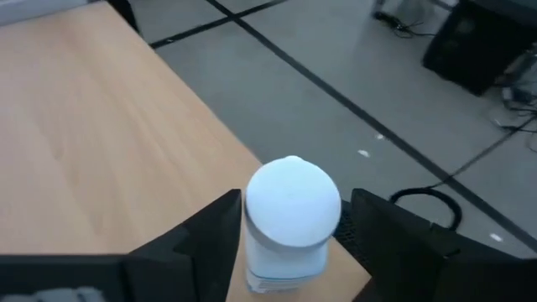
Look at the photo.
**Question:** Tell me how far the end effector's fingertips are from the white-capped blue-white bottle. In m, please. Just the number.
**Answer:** 0.01

